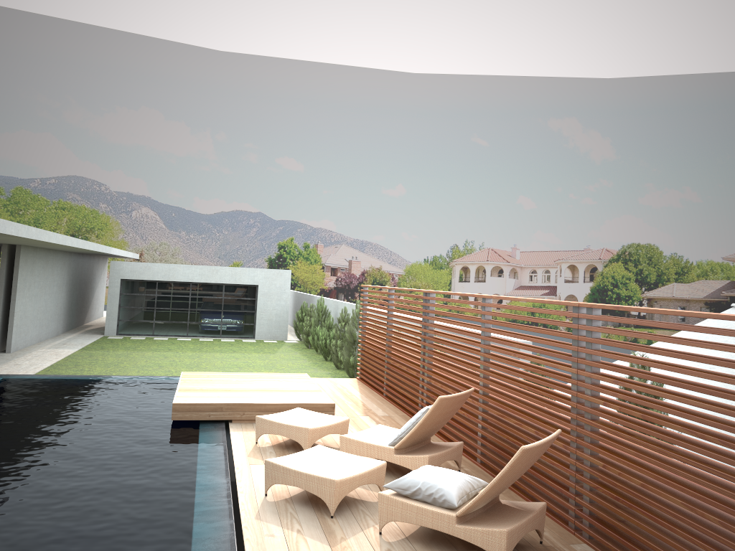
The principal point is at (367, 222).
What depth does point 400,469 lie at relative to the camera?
6.22 m

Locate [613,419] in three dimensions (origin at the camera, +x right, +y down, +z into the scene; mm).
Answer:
(1706, 1368, 4401)

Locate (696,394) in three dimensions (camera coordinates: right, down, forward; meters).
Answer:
(5.52, 2.90, 10.64)

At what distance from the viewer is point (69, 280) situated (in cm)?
2404

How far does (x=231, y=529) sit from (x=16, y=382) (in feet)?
22.7

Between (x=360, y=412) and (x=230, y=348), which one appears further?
(x=230, y=348)

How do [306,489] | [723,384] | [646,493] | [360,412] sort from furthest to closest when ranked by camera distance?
[723,384]
[360,412]
[306,489]
[646,493]

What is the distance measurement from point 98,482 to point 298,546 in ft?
7.02

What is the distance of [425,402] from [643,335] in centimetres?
447

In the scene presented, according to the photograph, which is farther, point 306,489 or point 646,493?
point 306,489

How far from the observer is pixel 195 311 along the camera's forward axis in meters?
24.5

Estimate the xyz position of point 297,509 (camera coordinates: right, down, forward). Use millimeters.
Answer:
(-554, 2273, 5025)

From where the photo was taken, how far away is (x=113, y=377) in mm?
10753

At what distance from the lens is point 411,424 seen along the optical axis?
5.92 metres

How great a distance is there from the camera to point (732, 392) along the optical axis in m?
3.50

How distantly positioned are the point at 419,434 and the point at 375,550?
1704mm

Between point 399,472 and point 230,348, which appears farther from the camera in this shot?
point 230,348

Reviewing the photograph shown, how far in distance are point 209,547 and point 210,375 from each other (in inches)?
226

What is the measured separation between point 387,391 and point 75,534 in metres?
6.08

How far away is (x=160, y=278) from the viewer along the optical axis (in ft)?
79.3

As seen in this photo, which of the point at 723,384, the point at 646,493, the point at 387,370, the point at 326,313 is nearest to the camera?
the point at 646,493

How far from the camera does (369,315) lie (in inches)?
441

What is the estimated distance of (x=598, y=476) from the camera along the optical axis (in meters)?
4.51
